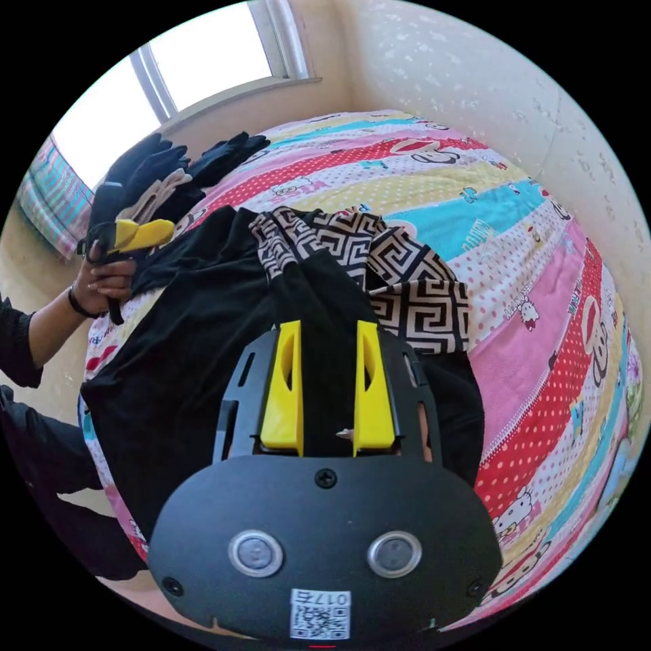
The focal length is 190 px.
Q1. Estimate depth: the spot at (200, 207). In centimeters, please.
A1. 32.3 centimeters

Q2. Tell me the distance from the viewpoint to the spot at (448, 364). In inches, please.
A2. 6.0 inches

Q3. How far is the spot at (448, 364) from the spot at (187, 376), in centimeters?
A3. 28.1 centimeters

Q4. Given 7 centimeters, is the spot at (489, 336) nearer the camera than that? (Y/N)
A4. N

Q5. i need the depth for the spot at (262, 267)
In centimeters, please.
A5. 20.7 centimeters

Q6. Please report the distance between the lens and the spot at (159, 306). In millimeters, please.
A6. 210 millimeters

